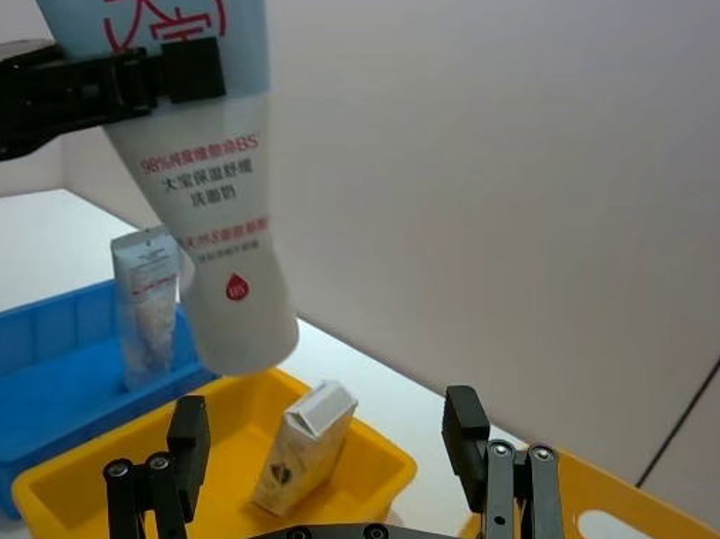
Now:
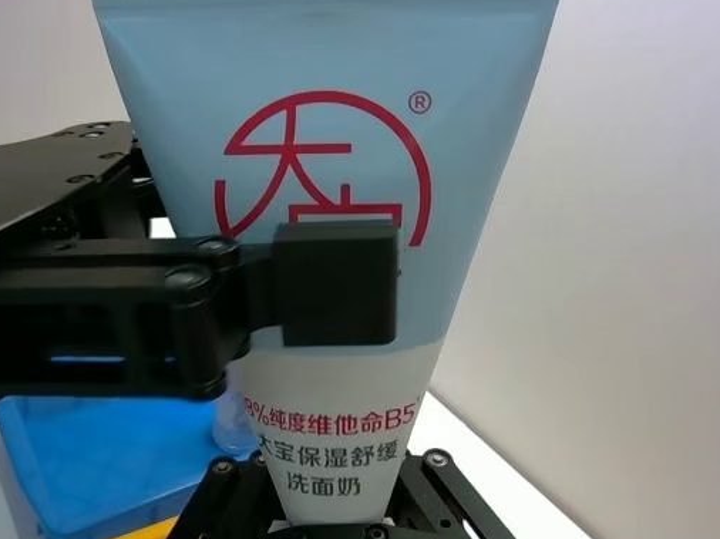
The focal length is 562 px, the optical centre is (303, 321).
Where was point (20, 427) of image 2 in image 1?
out of view
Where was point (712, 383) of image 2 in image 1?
[517, 254]
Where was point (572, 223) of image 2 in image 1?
[397, 149]
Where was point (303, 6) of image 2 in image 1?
out of view
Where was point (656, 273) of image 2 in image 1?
[465, 177]
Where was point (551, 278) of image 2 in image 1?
[390, 198]
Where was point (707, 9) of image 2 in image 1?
out of view
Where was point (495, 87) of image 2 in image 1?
out of view
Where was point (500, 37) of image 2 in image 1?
out of view
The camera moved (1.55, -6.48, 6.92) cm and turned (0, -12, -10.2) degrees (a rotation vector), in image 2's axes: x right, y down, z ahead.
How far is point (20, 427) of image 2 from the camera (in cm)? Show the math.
In image 1: out of view, so can't triangulate
Depth by eye ≈ 39.3 cm
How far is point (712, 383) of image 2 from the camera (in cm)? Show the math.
In image 1: (517, 254)
Lens distortion: small
Without the rotation = (517, 254) rotated by (0, 12, 10.2) degrees = (675, 301)
Parallax in y = 301 − 383 = -82 px
Pixels from centre = 301 − 321 = -20 px
Depth = (focal length × move down − pixels from centre × move ahead) ÷ parallax = (562 × (-6.48) − (-20) × 6.92) ÷ (-82) = (-3641.76 − (-138.4)) ÷ (-82) = -3503.36 ÷ (-82) = 42.7 cm
